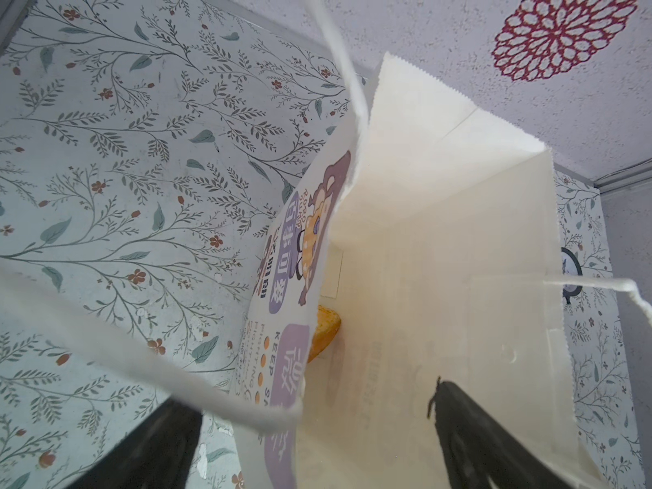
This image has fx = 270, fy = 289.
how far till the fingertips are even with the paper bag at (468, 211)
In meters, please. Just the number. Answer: 0.116
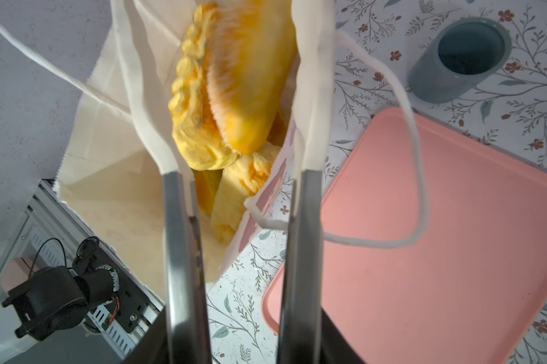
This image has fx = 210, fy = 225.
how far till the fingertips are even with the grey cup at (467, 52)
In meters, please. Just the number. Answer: 0.258
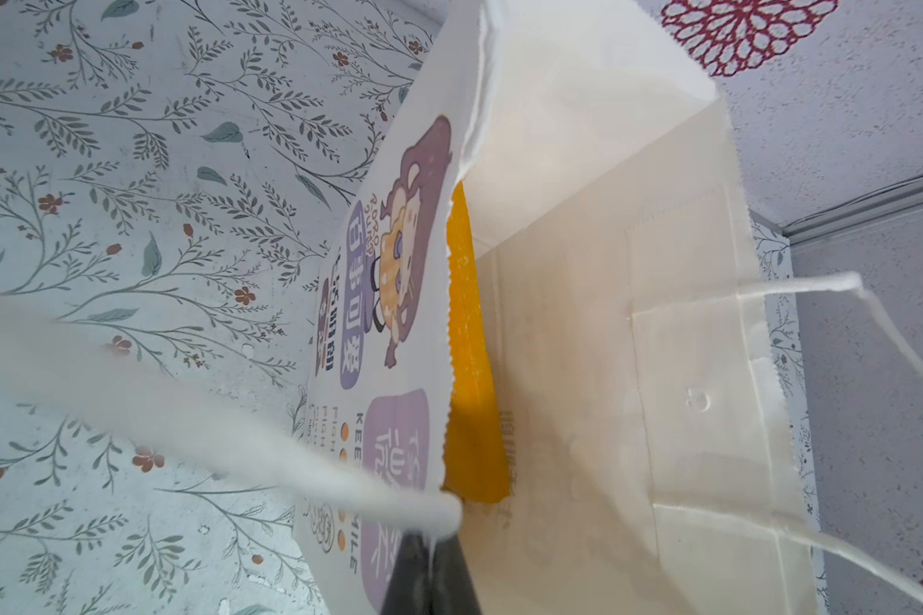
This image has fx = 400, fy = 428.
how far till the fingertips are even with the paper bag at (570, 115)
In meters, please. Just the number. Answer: 0.122
